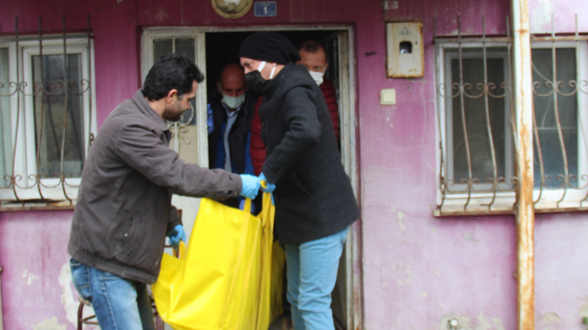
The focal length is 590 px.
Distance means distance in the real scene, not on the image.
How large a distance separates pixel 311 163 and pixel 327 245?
1.41 feet

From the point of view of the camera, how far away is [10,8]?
4009mm

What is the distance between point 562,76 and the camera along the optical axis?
4179 millimetres

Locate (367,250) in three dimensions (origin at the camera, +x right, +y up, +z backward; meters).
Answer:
(0.50, -0.58, -4.05)

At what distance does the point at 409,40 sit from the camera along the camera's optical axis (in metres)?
3.96

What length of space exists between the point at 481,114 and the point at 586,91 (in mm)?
751

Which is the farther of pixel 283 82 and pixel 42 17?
pixel 42 17

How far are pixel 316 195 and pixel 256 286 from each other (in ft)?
1.99

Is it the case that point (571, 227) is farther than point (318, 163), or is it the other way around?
point (571, 227)

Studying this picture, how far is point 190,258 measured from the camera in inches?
118

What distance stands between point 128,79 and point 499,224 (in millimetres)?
2697

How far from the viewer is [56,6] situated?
399cm

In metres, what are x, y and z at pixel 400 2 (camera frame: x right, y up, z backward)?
(0.72, 1.10, -3.96)

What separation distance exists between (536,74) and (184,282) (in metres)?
2.83

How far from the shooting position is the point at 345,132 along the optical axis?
4.13 meters

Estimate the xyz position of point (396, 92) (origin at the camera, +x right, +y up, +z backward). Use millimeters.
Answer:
(690, 490, -3986)

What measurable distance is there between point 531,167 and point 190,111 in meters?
2.31

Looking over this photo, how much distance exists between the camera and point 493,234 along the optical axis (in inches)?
159

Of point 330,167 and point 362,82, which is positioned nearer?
point 330,167

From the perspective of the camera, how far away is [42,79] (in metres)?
4.09

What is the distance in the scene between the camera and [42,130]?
13.1 feet
